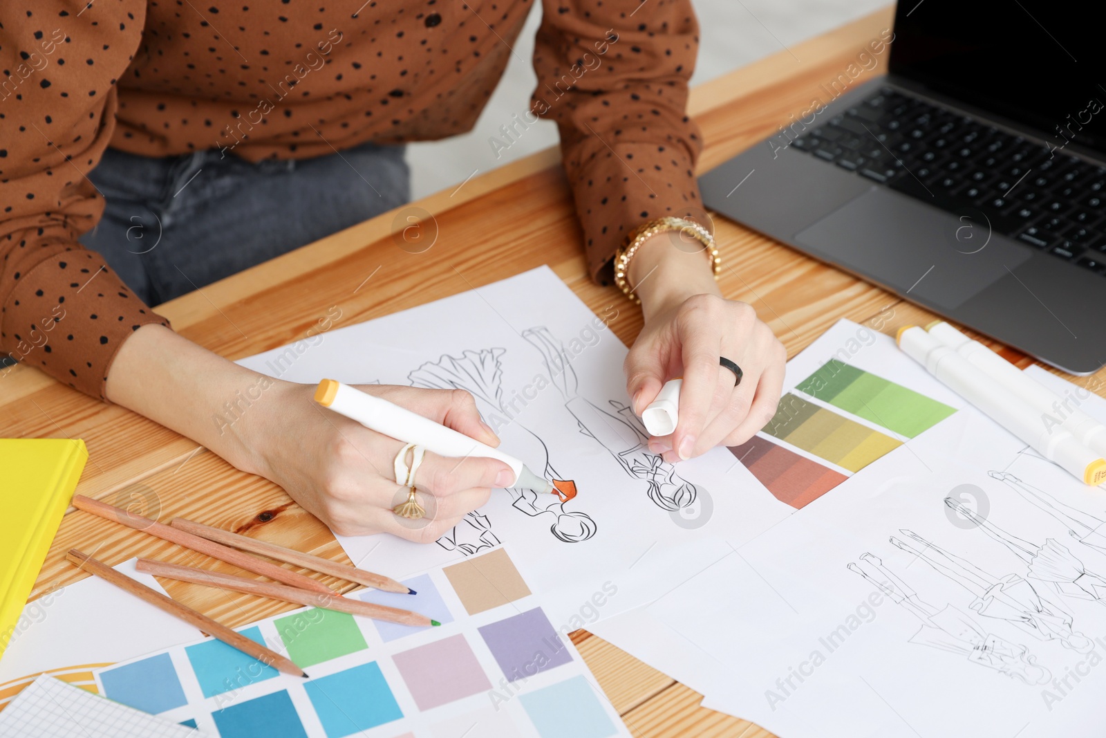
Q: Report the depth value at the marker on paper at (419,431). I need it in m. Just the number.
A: 0.564
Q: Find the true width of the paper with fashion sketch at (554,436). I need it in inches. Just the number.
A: 8.2
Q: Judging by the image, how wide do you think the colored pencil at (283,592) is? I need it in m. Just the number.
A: 0.006
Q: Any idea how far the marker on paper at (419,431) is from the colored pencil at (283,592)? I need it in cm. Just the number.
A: 9.0
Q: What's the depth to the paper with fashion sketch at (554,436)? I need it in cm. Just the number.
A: 63.6
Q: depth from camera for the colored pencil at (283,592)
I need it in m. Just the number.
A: 0.561
